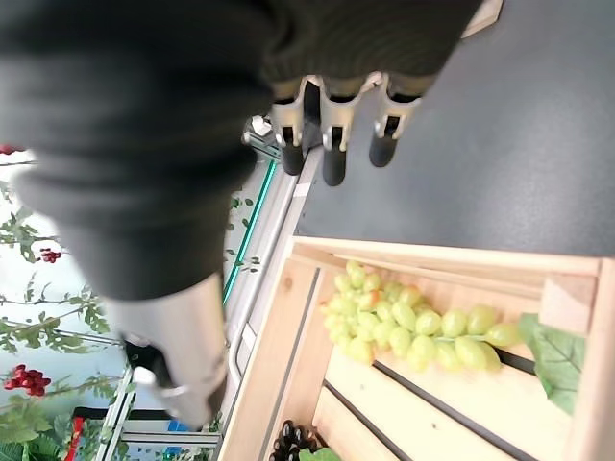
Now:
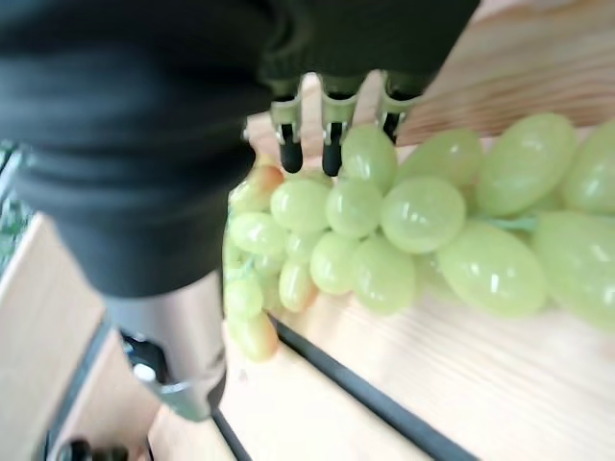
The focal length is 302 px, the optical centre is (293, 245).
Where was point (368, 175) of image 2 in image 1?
[399, 313]
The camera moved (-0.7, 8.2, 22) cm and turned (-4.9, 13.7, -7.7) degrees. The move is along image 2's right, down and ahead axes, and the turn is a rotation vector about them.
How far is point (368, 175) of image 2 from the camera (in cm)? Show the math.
Match in image 1: (399, 313)
Lens distortion: small
With the camera's turn undone = (399, 313) rotated by (4.9, -13.7, 7.7) degrees = (314, 292)
Shift in y = 292 − 175 = 117 px
Pixels from centre = 292 − 245 = 47 px
Depth = (focal length × move down − pixels from centre × move ahead) / shift = (302 × 8.2 − 47 × 22) / 117 = (2476.4 − 1034) / 117 = 1442.4 / 117 = 12.3 cm
